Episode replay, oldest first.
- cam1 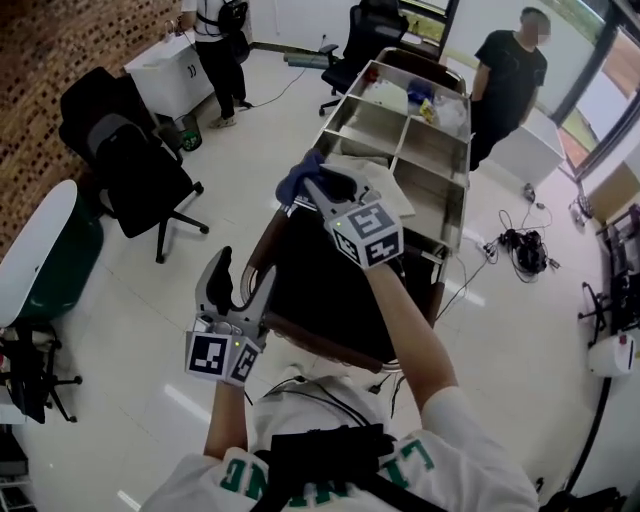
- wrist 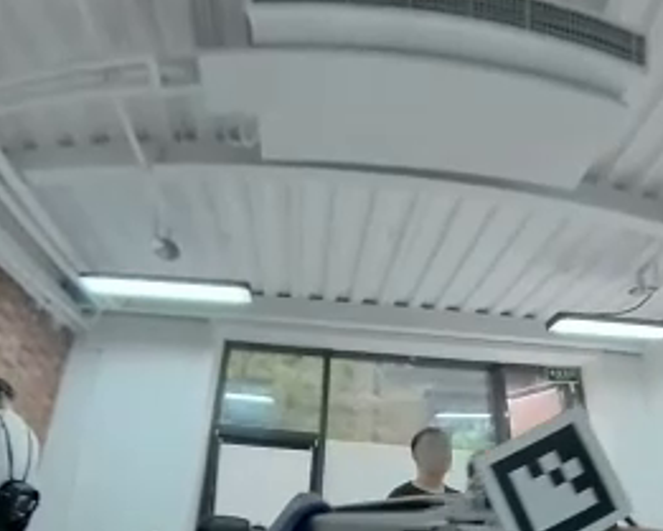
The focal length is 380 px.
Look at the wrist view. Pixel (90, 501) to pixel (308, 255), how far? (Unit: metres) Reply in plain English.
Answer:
My estimate is 2.75 m.
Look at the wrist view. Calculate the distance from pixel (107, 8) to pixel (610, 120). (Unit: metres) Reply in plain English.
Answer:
Around 2.11 m, point to point.
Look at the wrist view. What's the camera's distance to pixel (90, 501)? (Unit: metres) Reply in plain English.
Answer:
The depth is 2.42 m.
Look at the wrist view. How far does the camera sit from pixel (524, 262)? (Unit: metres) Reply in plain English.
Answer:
Pixel (524, 262) sits about 2.79 m away.
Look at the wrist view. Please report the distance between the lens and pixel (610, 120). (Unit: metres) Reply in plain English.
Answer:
Somewhere near 1.39 m.
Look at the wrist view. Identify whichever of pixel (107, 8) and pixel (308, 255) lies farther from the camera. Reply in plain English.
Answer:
Pixel (308, 255) lies farther out.
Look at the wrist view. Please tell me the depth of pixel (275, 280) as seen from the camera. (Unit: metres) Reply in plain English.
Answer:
I'd estimate 3.16 m.
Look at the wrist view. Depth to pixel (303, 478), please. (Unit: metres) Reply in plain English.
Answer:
Close to 2.96 m.
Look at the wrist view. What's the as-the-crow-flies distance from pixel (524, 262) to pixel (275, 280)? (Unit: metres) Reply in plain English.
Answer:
My estimate is 1.96 m.
